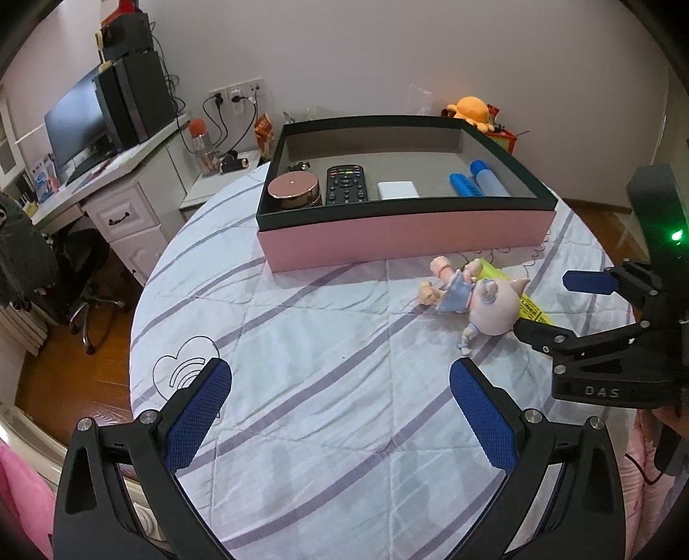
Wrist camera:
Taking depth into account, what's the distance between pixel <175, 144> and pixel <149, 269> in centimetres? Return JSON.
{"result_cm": 51.7}

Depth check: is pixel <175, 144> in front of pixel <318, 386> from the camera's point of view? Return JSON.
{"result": false}

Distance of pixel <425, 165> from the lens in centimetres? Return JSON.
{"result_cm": 32.8}

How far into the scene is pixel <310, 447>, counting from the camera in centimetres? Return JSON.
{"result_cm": 13.3}

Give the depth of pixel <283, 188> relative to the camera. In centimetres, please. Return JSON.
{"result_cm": 21.1}

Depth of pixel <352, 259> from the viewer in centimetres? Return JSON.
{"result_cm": 22.3}

